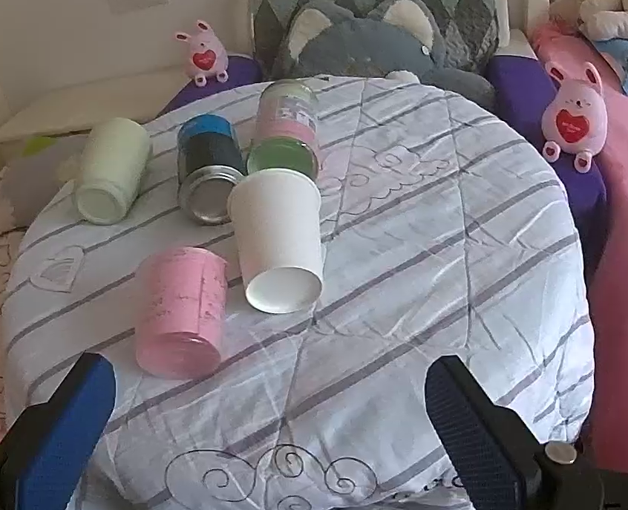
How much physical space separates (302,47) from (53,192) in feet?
2.63

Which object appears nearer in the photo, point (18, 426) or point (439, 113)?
point (18, 426)

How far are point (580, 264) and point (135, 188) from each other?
0.42m

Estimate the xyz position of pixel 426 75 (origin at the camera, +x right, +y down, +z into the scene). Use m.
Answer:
(0.267, -0.410, 0.982)

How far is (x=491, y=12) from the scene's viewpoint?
38.71 inches

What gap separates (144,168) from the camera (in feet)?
1.51

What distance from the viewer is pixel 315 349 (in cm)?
29.4

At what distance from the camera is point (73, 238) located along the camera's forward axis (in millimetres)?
421

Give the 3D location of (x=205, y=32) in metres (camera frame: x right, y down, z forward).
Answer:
(-0.259, -0.549, 1.013)

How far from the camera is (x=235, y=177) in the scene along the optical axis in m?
0.39

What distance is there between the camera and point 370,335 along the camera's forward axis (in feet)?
0.97

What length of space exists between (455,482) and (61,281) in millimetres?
361

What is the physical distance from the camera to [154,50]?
1.49 m

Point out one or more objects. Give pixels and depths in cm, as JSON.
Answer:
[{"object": "dark can-like cup", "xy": [211, 168], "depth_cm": 37.6}, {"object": "pale green cup", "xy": [111, 171], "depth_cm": 41.0}, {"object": "white cup", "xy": [280, 245], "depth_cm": 29.8}, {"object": "pink-green cup", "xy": [288, 133], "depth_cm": 39.5}]

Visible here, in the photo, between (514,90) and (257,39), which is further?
(257,39)

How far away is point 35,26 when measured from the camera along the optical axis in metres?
1.47

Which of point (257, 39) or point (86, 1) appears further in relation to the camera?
point (86, 1)

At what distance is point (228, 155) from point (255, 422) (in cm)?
23.6
